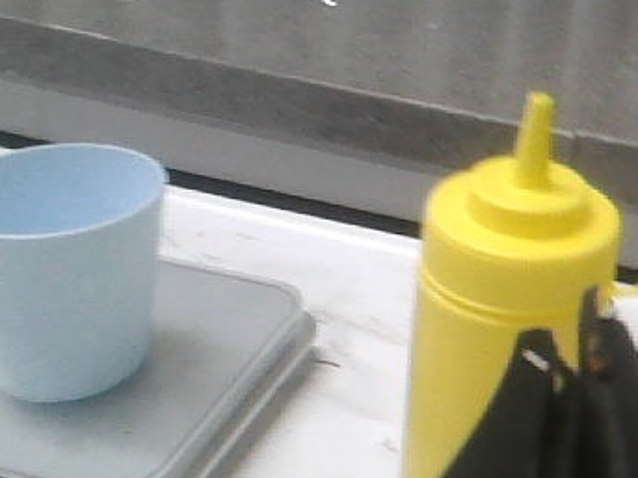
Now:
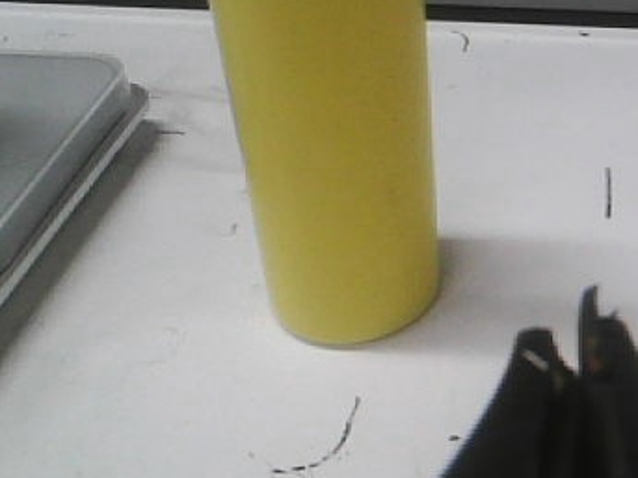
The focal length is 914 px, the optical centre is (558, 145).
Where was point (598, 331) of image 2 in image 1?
on the gripper
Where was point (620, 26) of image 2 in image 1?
out of view
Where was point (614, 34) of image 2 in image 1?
out of view
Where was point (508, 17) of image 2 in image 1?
out of view
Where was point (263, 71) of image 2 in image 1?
[449, 390]
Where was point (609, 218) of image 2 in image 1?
out of view
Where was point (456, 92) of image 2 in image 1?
hidden
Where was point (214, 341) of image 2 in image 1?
out of view
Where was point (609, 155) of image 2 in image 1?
out of view
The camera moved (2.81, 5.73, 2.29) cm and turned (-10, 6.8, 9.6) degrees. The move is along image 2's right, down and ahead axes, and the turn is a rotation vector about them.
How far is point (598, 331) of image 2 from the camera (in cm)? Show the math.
Same point in image 1: it moves with the camera, so can't triangulate
Estimated depth ≈ 10.7 cm
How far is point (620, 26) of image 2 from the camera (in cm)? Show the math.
Same point in image 1: out of view, so can't triangulate
Estimated depth ≈ 54.6 cm
